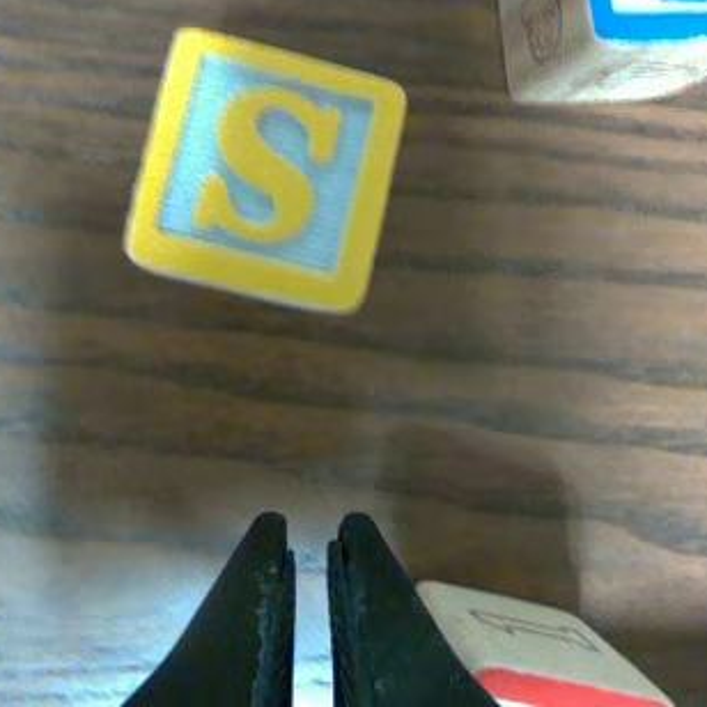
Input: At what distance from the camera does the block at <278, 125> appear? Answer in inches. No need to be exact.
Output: I'd say 4 inches.
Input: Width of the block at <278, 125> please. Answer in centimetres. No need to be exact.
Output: Maybe 3 centimetres.
